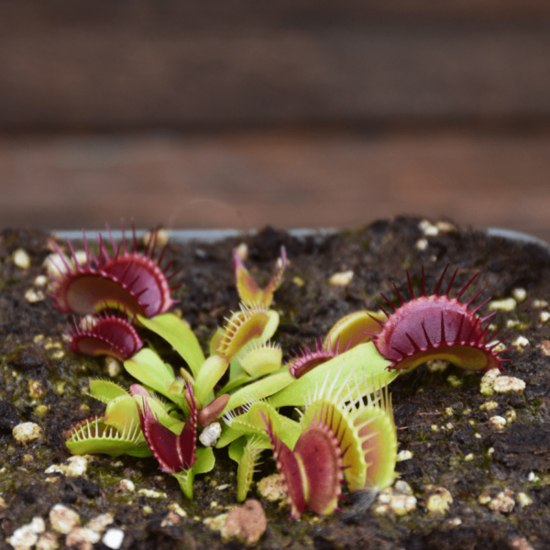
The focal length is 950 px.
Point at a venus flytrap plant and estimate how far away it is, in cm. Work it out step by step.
Location: (243, 391)
Opposite edges: (59, 303), (394, 444)
Size in the image = √((394 - 59)² + (444 - 303)²) = 363 px
True size ≈ 7.1 cm
Distance from the camera = focal length × true size / size in the image = 950 × 7.1 / 363 = 18.6 cm
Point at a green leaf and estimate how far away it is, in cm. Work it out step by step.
Location: (337, 375)
Opposite edges: (227, 408), (389, 362)
Size in the image = √((389 - 227)² + (408 - 362)²) = 168 px
True size ≈ 3.3 cm
Distance from the camera = focal length × true size / size in the image = 950 × 3.3 / 168 = 18.7 cm
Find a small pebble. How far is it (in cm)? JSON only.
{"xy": [245, 523], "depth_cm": 16.2}
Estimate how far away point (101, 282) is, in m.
0.208
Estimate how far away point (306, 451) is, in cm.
16.7
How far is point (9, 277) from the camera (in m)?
0.231
